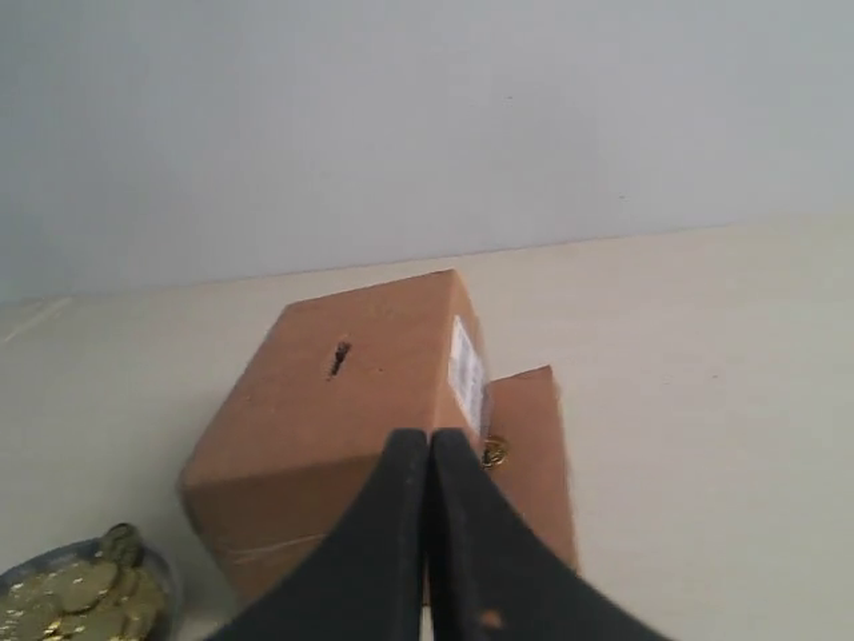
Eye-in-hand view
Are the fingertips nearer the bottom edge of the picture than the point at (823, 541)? No.
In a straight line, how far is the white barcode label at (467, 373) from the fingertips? 27.5 cm.
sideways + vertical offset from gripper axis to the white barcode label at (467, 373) 2.9 cm right, 10.9 cm down.
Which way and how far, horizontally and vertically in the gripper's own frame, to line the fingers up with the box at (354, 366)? 3.7 cm left, 9.7 cm down.
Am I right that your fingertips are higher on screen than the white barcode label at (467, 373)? No.
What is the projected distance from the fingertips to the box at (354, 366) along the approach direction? 23.6 cm.
